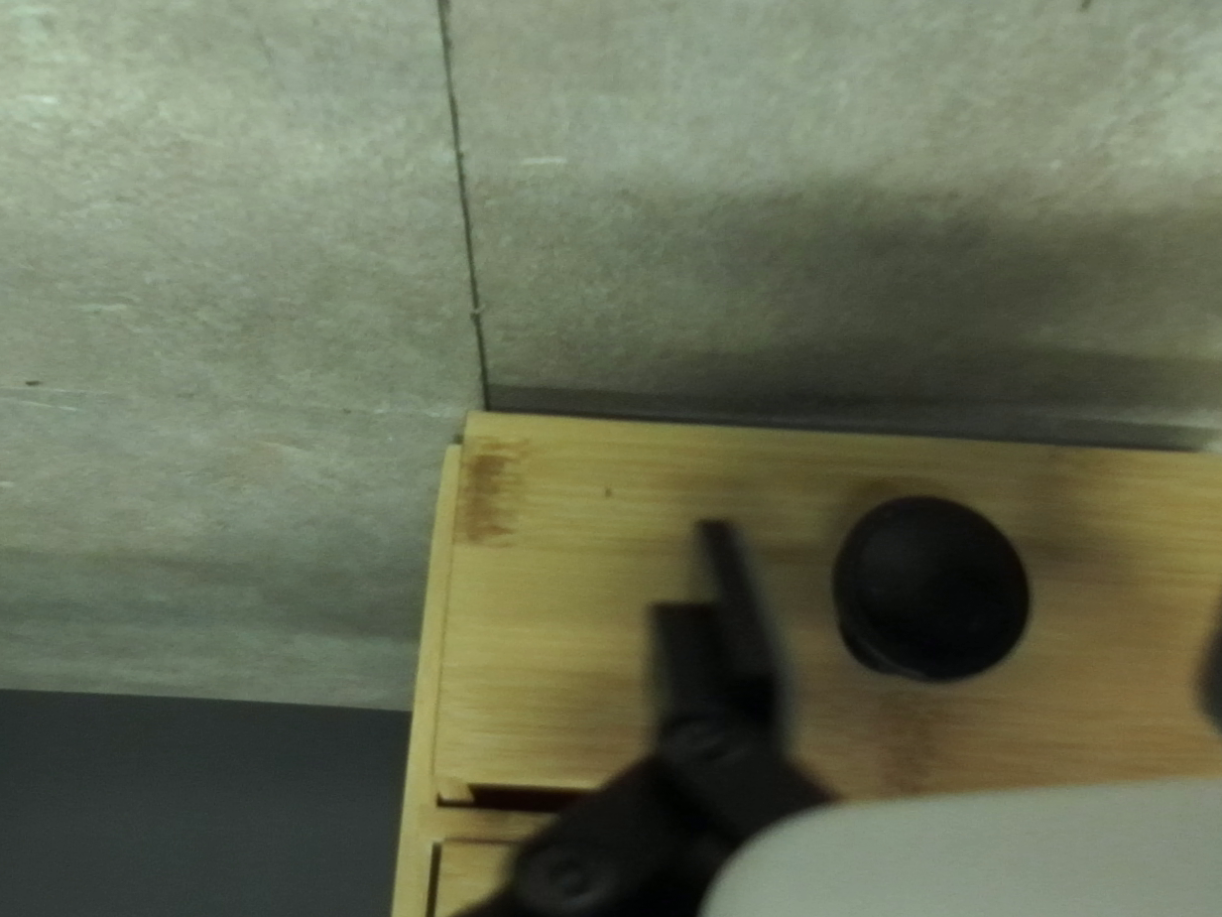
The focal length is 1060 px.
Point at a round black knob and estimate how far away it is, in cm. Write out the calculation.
Position in the image: (929, 571)
Edges: (833, 588), (1028, 588)
Span in the image = 1028 − 833 = 195 px
True span ≈ 3.3 cm
Depth = focal length × true span ÷ span in the image = 1060 × 3.3 ÷ 195 = 17.9 cm
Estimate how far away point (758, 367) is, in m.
0.20
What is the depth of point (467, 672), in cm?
19.7
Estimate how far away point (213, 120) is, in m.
0.15
